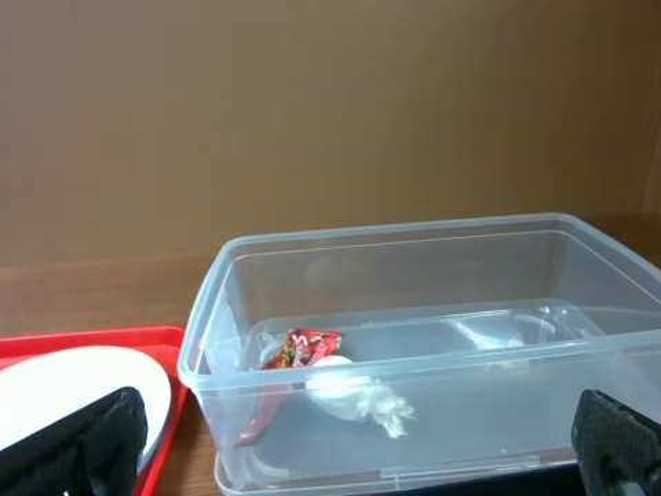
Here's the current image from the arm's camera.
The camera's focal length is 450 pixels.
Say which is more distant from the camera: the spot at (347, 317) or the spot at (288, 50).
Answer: The spot at (288, 50).
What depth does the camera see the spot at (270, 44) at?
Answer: ~52.3cm.
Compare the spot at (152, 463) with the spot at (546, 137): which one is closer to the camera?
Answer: The spot at (152, 463).
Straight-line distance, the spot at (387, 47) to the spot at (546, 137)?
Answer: ~24.8cm.
